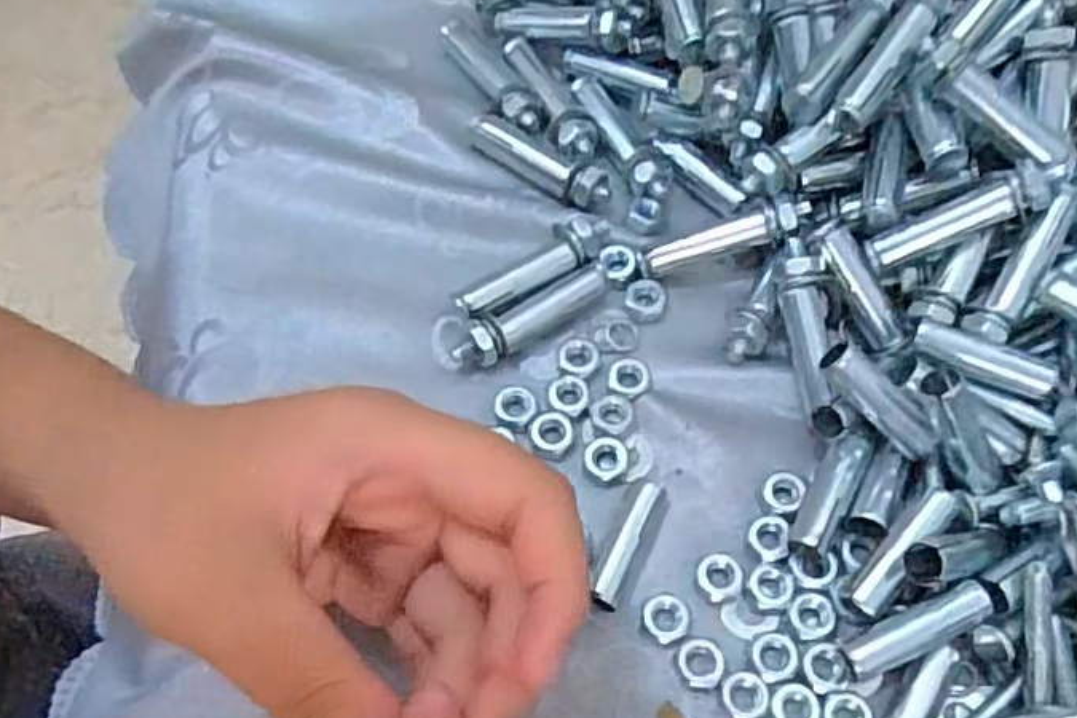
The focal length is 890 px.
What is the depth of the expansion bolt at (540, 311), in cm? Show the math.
Edges: (449, 360), (610, 285)
Physical size ≈ 5.5 cm
Size in pixels = √((610 - 449)² + (360 - 285)²) = 178 px
Distance = focal length · physical size / size in pixels = 890 · 5.5 / 178 = 27.5 cm
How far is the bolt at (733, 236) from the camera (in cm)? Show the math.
Edges: (642, 268), (804, 205)
Physical size ≈ 5.5 cm
Size in pixels = √((804 - 642)² + (268 - 205)²) = 174 px
Distance = focal length · physical size / size in pixels = 890 · 5.5 / 174 = 28.1 cm
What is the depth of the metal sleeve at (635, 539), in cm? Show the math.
Edges: (657, 483), (600, 611)
Physical size ≈ 3.9 cm
Size in pixels = √((657 - 600)² + (611 - 483)²) = 140 px
Distance = focal length · physical size / size in pixels = 890 · 3.9 / 140 = 24.8 cm
